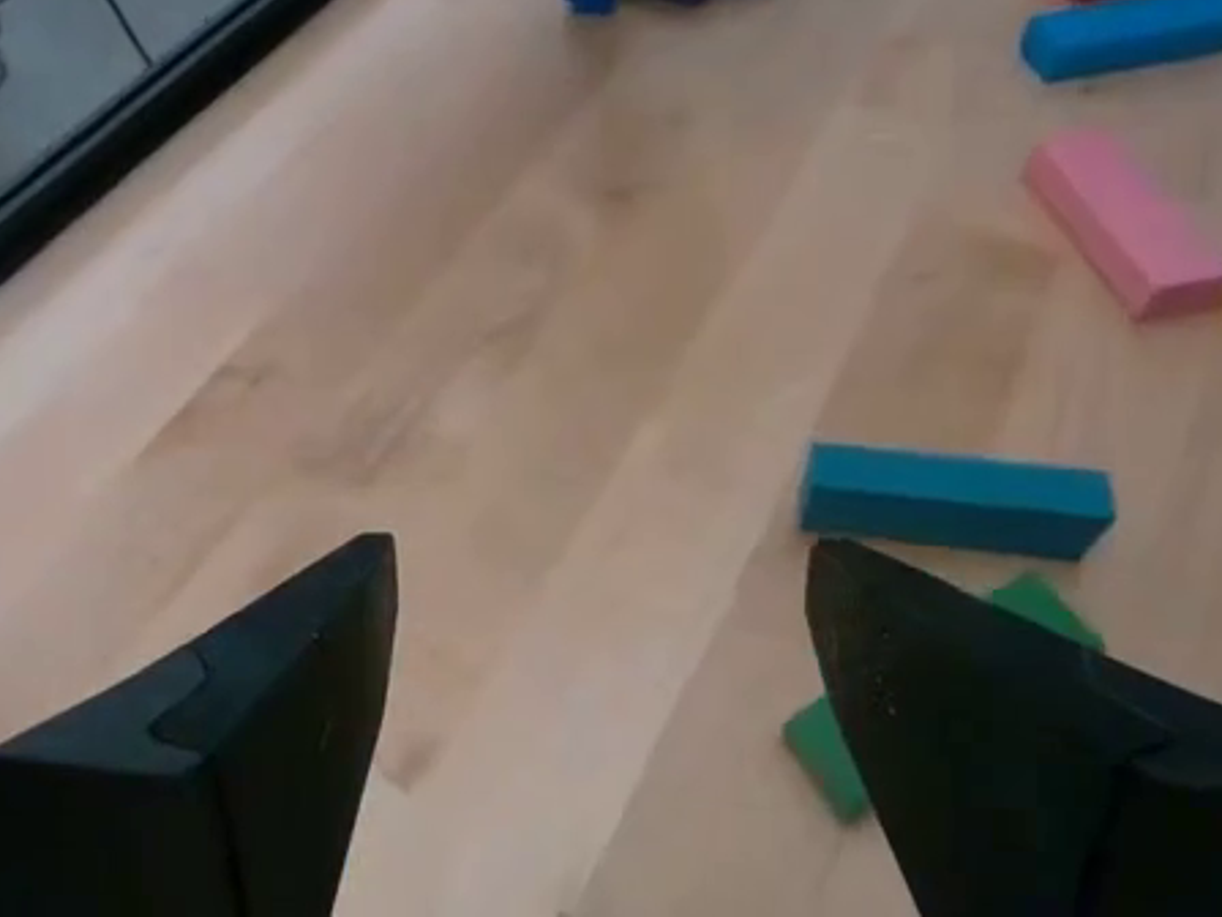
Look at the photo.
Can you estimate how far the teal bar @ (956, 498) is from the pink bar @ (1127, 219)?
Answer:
About 132 millimeters
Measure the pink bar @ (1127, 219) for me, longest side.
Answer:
About 76 millimeters
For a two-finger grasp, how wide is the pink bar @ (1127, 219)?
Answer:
About 30 millimeters
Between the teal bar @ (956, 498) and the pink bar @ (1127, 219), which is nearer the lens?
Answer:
The teal bar
